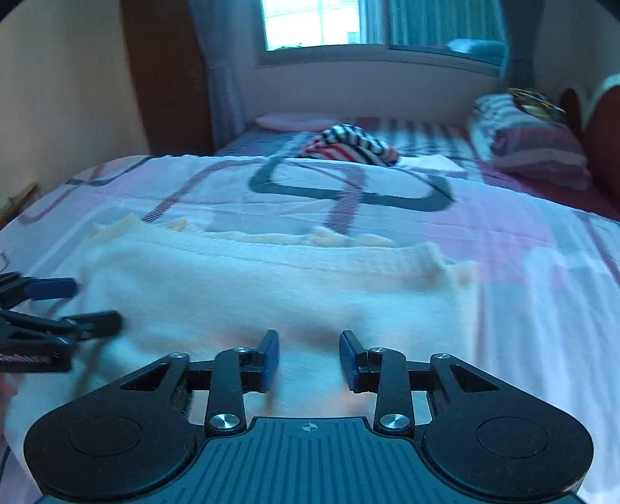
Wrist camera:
how far is it the spot at (174, 463) to the wooden wardrobe at (167, 78)
Report lengths in feet. Answer in a sentence. -> Between the spot at (174, 463) and the wooden wardrobe at (167, 78), the distance is 8.2 ft.
In terms of distance to the camera, which is greater: the wooden wardrobe at (167, 78) or the spot at (514, 383)? Answer in a sentence. -> Between the wooden wardrobe at (167, 78) and the spot at (514, 383), the object deeper in the scene is the wooden wardrobe at (167, 78).
Along the camera's depth axis, how much farther is the spot at (487, 162) than the spot at (174, 463)? Report lengths in feet. Answer in a sentence. -> The additional distance from the camera to the spot at (487, 162), beyond the spot at (174, 463), is 3.1 ft.
Tell me which of the spot at (339, 57) and the spot at (396, 406) sits nearer to the lens. Answer in a sentence. -> Of the spot at (339, 57) and the spot at (396, 406), the shallower in depth is the spot at (396, 406).
distance from camera to the spot at (197, 99)? Report lengths in feet. Answer in a sentence. -> The camera sees the spot at (197, 99) at a depth of 5.8 ft.
The spot at (514, 383) and the spot at (487, 162): distance? Report lengths in feet. Answer in a sentence. -> Measured in 3D, the distance from the spot at (514, 383) to the spot at (487, 162) is 3.9 ft.
Say the depth of the spot at (357, 35). Report lengths in feet. Answer in a sentence. -> In camera coordinates, the spot at (357, 35) has a depth of 4.7 ft.
The spot at (197, 99) is how far from the spot at (357, 35)? Report lengths in feet. Answer in a sentence. -> The distance from the spot at (357, 35) to the spot at (197, 99) is 4.0 ft.
